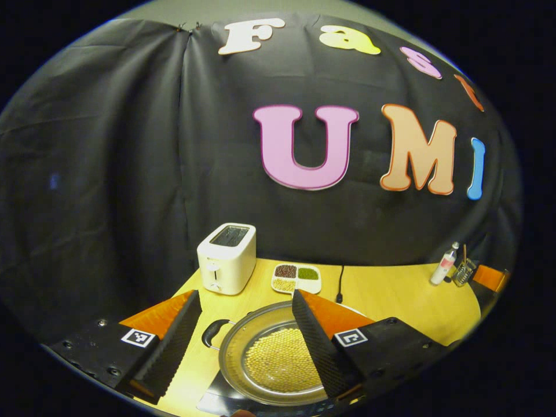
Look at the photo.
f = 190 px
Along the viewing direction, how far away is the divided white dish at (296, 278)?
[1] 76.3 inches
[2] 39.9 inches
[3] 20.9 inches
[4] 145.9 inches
3
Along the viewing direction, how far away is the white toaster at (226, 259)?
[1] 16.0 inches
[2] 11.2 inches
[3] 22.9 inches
1
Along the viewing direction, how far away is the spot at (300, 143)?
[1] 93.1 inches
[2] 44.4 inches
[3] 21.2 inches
3
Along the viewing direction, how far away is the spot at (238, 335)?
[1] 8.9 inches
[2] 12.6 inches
1
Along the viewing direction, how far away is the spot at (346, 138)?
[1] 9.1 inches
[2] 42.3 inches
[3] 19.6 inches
3
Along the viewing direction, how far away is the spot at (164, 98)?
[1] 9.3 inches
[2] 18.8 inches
2
